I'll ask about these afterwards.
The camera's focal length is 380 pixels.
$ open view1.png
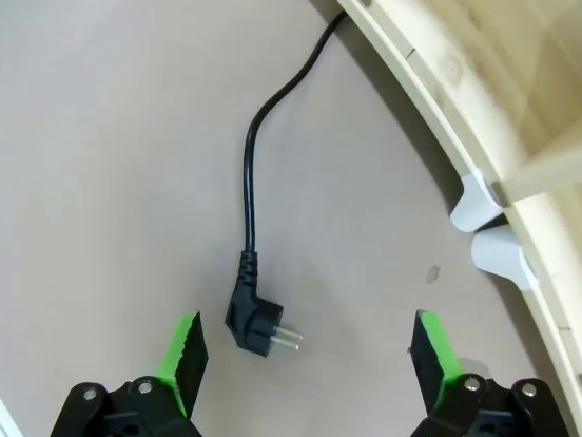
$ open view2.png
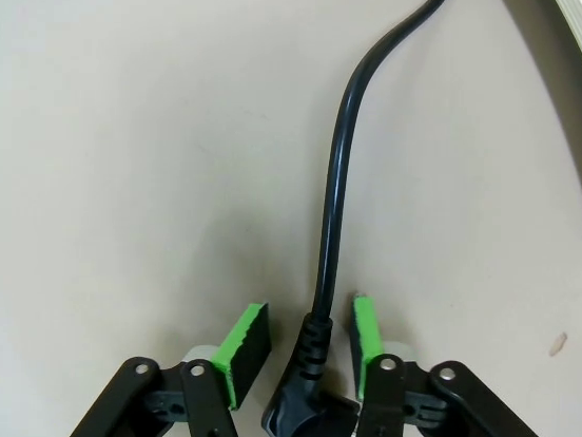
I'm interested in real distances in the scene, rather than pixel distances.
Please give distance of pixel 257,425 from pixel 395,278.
9.2 cm.
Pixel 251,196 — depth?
15.6 cm.
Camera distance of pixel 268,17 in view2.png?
15.5 cm.
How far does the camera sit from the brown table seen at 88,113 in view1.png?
26.8 cm.
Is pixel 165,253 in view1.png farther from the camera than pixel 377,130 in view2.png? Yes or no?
Yes.
